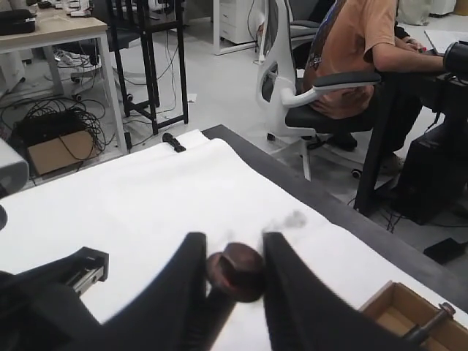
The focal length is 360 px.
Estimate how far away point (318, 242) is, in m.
0.588
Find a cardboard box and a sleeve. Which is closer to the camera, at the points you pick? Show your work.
Cardboard box: pixel (395, 307), depth ≈ 49.0 cm
Sleeve: pixel (379, 14), depth ≈ 128.7 cm
Comparison: 49.0 < 128.7
Answer: cardboard box
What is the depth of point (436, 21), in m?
3.985
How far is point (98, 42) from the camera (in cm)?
173.4
